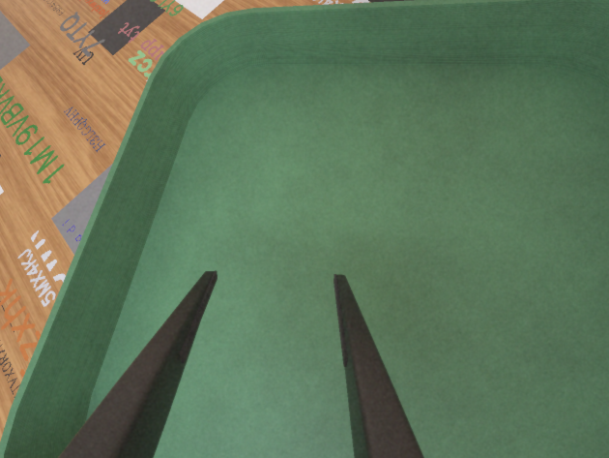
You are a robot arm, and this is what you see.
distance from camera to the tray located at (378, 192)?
approx. 19.2cm
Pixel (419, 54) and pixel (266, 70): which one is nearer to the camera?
pixel (419, 54)
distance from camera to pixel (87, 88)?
approx. 28.1cm
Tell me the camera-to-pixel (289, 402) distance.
approx. 16.4cm
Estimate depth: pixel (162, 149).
approx. 21.8cm
